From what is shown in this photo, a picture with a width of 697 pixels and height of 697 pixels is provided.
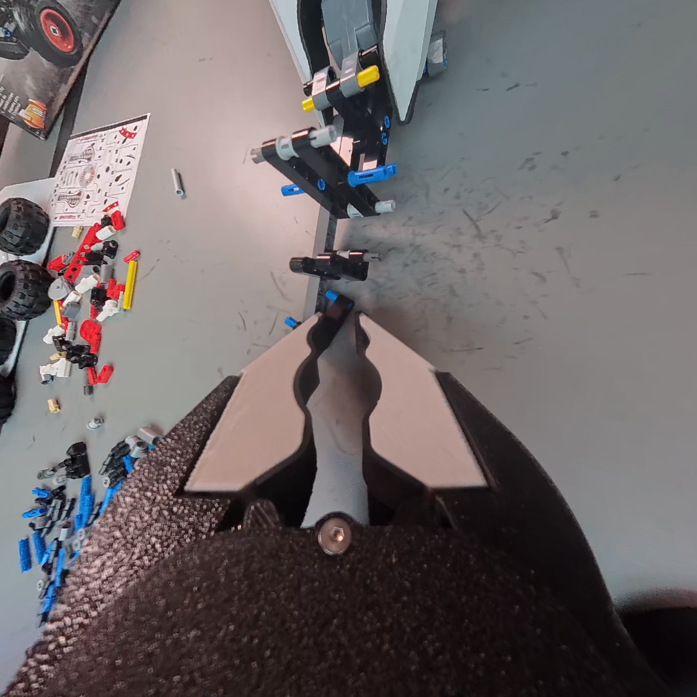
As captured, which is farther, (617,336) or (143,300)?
(143,300)

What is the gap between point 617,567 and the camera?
0.10 meters

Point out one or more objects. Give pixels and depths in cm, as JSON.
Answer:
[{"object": "grey tube", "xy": [178, 182], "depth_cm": 22.9}, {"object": "sticker sheet", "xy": [102, 170], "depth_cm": 28.3}, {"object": "box", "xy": [37, 56], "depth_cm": 30.3}]

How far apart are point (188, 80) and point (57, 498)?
1.170 ft

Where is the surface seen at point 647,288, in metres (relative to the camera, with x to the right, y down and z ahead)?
(0.114, -0.023, 0.111)

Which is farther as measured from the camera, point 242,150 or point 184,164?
point 184,164

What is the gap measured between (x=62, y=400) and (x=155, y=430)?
0.397 feet

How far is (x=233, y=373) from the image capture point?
183 millimetres

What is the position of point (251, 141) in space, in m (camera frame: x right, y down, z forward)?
(-0.069, -0.148, 0.209)

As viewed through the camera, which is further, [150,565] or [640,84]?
[640,84]

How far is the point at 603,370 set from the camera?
0.370 ft

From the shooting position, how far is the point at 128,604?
44 mm

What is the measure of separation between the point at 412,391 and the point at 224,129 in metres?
0.25

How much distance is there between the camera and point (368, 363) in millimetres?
105

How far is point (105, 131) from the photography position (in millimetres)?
292

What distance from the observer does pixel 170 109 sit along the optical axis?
0.838 feet

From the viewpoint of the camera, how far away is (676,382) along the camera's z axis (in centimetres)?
10.4
